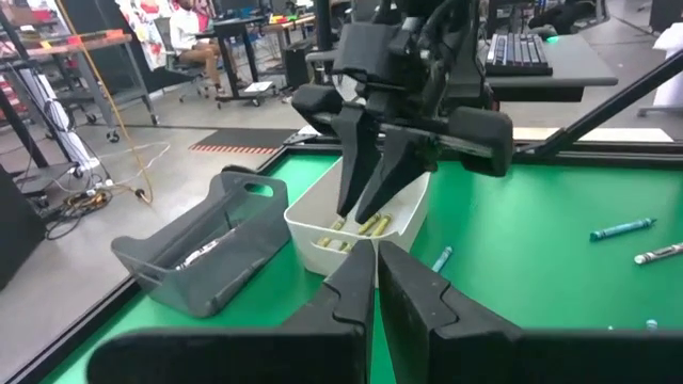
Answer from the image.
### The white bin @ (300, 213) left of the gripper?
Yes.

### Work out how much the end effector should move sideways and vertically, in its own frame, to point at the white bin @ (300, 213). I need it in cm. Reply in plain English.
To center the white bin @ (300, 213) on the tool axis, the gripper moves 6.7 cm to the left and 11.5 cm down.

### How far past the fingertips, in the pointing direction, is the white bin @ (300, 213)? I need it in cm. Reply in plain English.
For the fingertips to be even with the white bin @ (300, 213), the arm must advance 30.5 cm.

